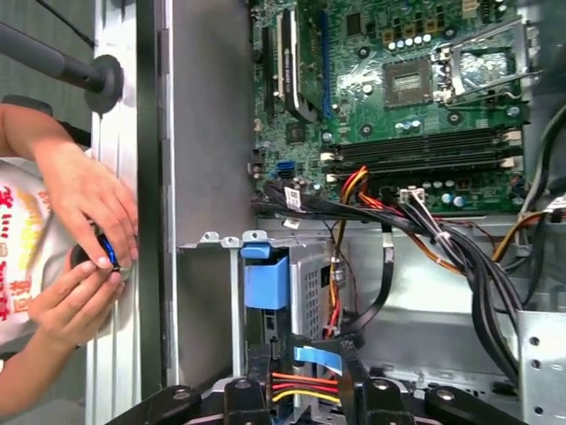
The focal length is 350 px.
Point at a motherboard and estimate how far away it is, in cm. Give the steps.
Location: (405, 88)
Edge pixels: (254, 105), (527, 108)
Size in pixels = √((527 - 254)² + (108 - 105)²) = 273 px
Real size ≈ 25.0 cm
Depth = focal length · real size / size in pixels = 350 · 25.0 / 273 = 32.1 cm
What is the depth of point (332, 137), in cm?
34.2
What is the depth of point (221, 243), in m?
0.225
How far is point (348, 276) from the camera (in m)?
0.333
